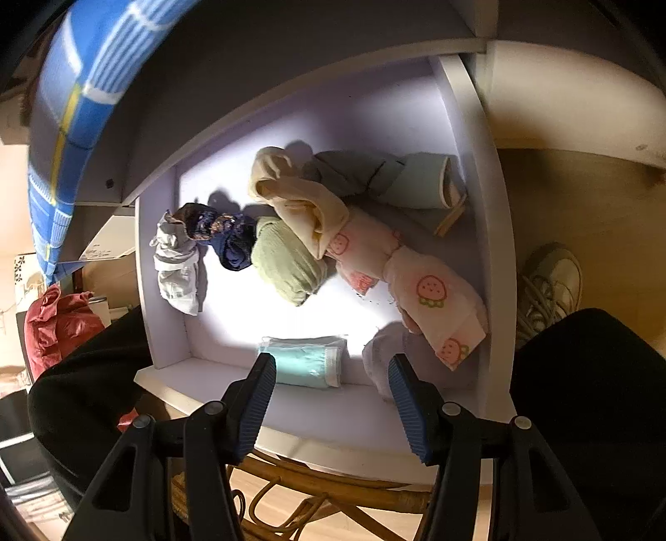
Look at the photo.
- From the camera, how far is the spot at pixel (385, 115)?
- 20.0cm
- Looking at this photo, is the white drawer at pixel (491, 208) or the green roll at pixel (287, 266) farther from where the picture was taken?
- The green roll
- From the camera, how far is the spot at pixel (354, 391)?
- 24.0cm
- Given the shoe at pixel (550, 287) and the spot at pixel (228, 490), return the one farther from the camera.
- The shoe at pixel (550, 287)
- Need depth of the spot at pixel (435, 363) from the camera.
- 20.2cm
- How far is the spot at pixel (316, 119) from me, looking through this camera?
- 22.9cm
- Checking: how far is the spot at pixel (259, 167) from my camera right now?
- 21.7cm
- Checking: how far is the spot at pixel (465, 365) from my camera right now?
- 19.1cm
